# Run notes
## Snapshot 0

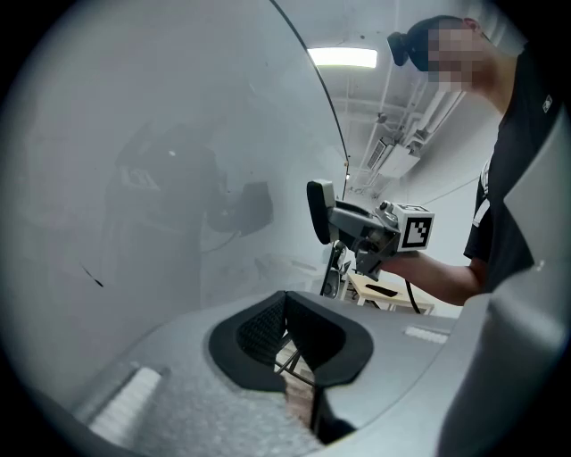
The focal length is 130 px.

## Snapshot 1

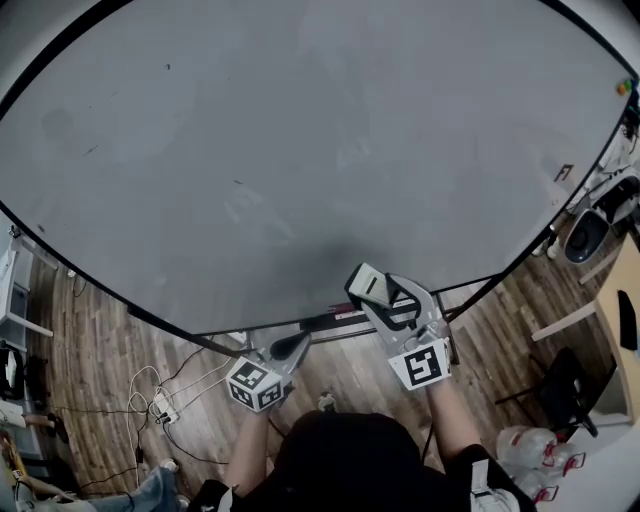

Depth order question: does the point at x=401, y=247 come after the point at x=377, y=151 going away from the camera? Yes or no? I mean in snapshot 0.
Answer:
No.
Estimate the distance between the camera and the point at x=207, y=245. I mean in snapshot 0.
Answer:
Around 18.2 cm.
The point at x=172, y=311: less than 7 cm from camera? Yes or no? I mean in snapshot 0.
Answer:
No.
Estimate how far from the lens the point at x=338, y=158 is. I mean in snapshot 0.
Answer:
Around 69.2 cm.
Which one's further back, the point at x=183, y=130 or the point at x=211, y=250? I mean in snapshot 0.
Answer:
The point at x=211, y=250.
